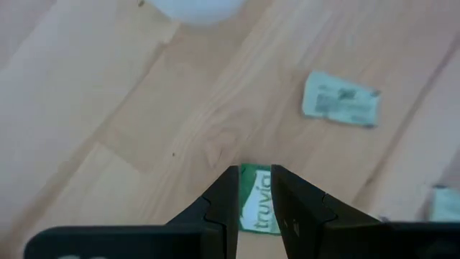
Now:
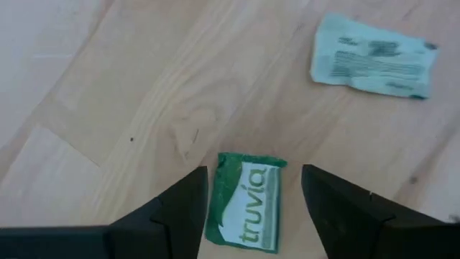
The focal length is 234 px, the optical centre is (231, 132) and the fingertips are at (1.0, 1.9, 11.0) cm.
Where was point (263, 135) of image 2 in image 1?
[270, 151]
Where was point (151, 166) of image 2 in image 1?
[187, 174]
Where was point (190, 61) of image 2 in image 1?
[217, 99]
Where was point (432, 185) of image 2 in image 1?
[381, 184]
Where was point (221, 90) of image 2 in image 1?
[239, 119]
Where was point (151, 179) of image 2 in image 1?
[187, 184]
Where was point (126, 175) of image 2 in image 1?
[168, 182]
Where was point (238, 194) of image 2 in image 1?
[254, 193]
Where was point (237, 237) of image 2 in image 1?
[253, 225]
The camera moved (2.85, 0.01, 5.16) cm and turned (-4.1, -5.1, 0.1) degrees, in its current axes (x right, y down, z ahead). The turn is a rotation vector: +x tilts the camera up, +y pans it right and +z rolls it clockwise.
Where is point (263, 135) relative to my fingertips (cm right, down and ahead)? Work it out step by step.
Same point in image 1: (270, 151)
Lens distortion: small
Without the rotation = (270, 151) rotated by (4.1, 5.1, -0.1) degrees = (292, 134)
Disparity in x = 292 − 263 = 29 px
Pixels from centre = 292 − 231 = 61 px
Depth = (focal length × move right − pixels from centre × move ahead) ÷ disparity = (234 × 2.85 − 61 × 5.16) ÷ 29 = (666.9 − 314.76) ÷ 29 = 352.14 ÷ 29 = 12.1 cm
Right of the camera = (x − centre x) × depth ÷ focal length = (263 − 231) × 12.1 ÷ 234 = 1.7 cm
Down from the camera = (y − centre y) × depth ÷ focal length = (135 − 132) × 12.1 ÷ 234 = 0.2 cm
From the fingertips = (right, down, depth) − fingertips = (1.7, 0.2, 12.1) − (1.0, 1.9, 11.0) = (0.7, -1.7, 1.1) cm
Between the fingers? no
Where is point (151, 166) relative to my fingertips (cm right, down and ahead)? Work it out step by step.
Same point in image 1: (187, 174)
Lens distortion: small
Without the rotation = (187, 174) rotated by (4.1, 5.1, -0.1) degrees = (209, 157)
Disparity in x = 209 − 151 = 58 px
Pixels from centre = 209 − 231 = -22 px
Depth = (focal length × move right − pixels from centre × move ahead) ÷ disparity = (234 × 2.85 − (-22) × 5.16) ÷ 58 = (666.9 − (-113.52)) ÷ 58 = 780.42 ÷ 58 = 13.5 cm
Right of the camera = (x − centre x) × depth ÷ focal length = (151 − 231) × 13.5 ÷ 234 = -4.6 cm
Down from the camera = (y − centre y) × depth ÷ focal length = (166 − 132) × 13.5 ÷ 234 = 2.0 cm
From the fingertips = (right, down, depth) − fingertips = (-4.6, 2.0, 13.5) − (1.0, 1.9, 11.0) = (-5.6, 0.1, 2.5) cm
Between the fingers? no
